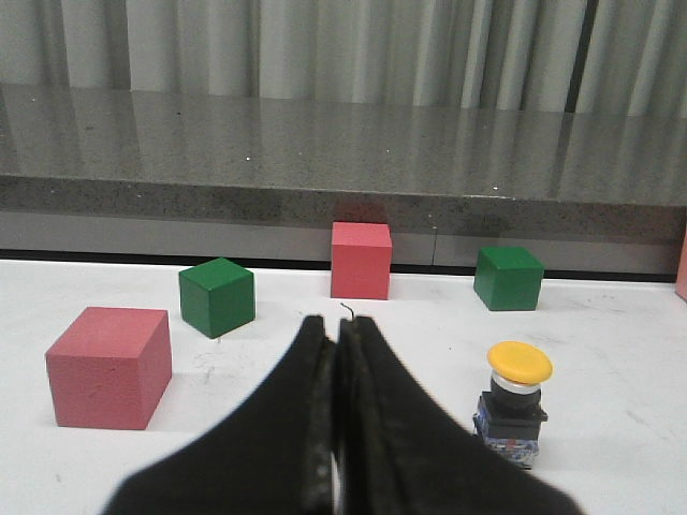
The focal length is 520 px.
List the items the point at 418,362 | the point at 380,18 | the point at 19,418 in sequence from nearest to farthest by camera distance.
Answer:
1. the point at 19,418
2. the point at 418,362
3. the point at 380,18

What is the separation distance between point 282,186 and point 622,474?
0.39 metres

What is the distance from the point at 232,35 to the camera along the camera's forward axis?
111.0cm

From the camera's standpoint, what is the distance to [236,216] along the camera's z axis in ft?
1.88

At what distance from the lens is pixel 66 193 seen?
0.56m

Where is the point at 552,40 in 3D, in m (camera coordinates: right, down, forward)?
(0.431, -0.401, 1.100)

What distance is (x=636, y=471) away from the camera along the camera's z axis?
1.133 feet

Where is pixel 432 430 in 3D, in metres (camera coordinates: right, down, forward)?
(0.012, 0.028, 0.075)

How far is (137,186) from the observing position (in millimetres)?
557

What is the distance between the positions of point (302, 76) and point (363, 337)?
1099mm

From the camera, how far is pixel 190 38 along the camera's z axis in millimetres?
1114

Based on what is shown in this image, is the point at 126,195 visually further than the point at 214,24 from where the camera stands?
No

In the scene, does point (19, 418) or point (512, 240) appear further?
point (512, 240)

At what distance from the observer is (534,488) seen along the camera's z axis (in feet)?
0.20

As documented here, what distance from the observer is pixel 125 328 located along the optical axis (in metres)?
0.36

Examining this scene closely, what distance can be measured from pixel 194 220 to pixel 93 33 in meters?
0.73

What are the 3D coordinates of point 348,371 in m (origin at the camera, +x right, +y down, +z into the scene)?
(0.001, 0.028, 0.107)

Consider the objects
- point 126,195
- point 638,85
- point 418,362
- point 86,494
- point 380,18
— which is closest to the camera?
point 86,494

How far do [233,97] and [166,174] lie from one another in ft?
1.93

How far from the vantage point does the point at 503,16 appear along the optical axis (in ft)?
3.56

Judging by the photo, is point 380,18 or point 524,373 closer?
point 524,373

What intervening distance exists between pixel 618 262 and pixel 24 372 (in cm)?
59.1

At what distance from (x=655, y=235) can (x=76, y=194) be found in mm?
624
